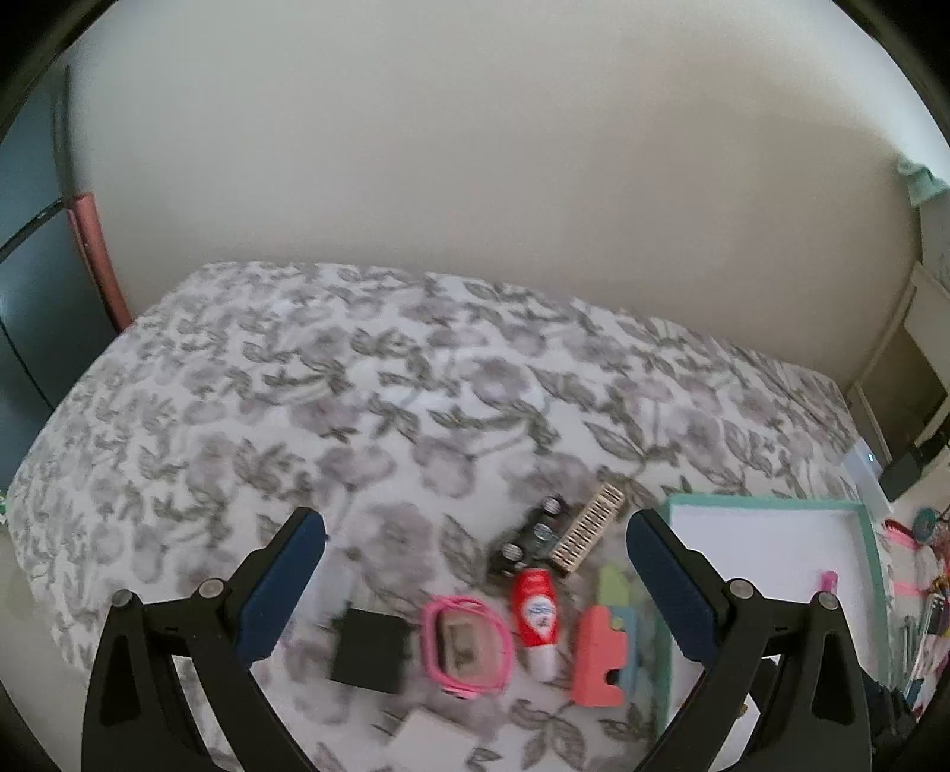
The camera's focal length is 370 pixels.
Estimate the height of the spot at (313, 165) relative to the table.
Measured up from the table, the spot at (313, 165) is at 17.0 cm.
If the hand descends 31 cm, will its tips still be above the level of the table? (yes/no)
no
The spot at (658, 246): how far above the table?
The spot at (658, 246) is 8.9 cm above the table.
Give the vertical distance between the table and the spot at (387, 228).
The spot at (387, 228) is 5.4 cm above the table.
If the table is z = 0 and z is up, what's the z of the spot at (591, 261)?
Relative to the table, the height of the spot at (591, 261) is 4.3 cm.
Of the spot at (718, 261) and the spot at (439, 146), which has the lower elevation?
The one that's lower is the spot at (718, 261).
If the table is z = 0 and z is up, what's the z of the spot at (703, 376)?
The spot at (703, 376) is 0.0 cm above the table.
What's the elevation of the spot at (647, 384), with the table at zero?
Measured up from the table, the spot at (647, 384) is at 0.0 cm.
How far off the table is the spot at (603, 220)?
Relative to the table, the height of the spot at (603, 220) is 10.5 cm.
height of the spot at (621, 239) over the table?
Measured up from the table, the spot at (621, 239) is at 8.5 cm.
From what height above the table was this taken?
The camera is 25.0 cm above the table.
